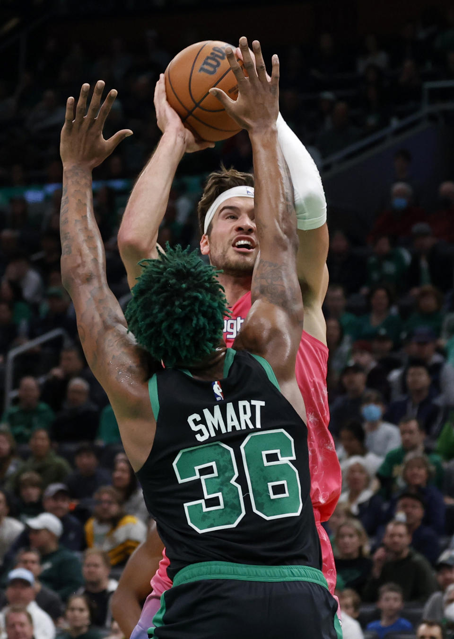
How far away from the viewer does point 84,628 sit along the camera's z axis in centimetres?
1480

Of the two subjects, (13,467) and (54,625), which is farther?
(13,467)

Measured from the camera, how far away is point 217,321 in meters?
5.89

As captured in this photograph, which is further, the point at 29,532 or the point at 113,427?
the point at 113,427

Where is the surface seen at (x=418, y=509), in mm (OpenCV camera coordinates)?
(1419, 1407, 15352)

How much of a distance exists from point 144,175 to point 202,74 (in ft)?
2.59

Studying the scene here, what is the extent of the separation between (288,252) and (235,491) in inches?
40.6

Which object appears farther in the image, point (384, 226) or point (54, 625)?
point (384, 226)

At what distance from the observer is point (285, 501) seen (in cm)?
570

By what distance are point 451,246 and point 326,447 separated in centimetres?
1537

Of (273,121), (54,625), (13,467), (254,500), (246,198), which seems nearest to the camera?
(254,500)

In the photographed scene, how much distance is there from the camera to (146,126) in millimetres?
30344

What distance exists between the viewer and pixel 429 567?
14469 mm

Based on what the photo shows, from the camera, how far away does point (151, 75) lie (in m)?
32.6

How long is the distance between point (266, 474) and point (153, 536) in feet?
9.32

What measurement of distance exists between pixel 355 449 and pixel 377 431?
487 mm

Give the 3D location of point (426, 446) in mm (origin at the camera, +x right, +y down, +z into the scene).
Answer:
(1702, 1079, 17625)

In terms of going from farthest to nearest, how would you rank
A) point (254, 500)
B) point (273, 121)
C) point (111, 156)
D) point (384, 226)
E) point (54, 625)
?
point (111, 156) → point (384, 226) → point (54, 625) → point (273, 121) → point (254, 500)

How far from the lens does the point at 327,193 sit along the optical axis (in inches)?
1095

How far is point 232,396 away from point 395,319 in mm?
15334

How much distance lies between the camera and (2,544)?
59.7 ft

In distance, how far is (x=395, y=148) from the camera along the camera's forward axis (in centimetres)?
2780

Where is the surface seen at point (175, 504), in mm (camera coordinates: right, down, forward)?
(-143, 511, 5723)
